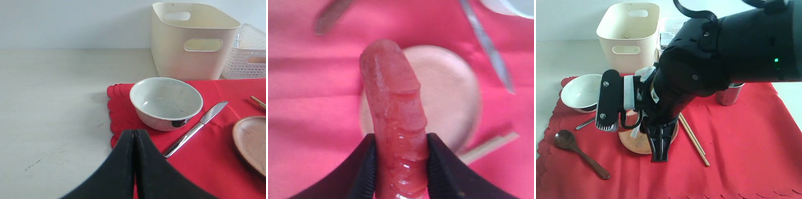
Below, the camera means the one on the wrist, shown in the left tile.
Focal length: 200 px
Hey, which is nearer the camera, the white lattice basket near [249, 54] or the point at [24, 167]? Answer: The closer one is the point at [24, 167].
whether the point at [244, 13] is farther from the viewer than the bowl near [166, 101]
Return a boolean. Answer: true
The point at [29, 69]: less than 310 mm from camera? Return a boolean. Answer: false
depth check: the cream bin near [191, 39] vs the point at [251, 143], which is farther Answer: The cream bin near [191, 39] is more distant.
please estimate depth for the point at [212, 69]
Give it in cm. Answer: I'd estimate 46.0 cm.
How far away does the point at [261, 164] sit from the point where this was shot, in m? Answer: Its depth is about 0.299 m.
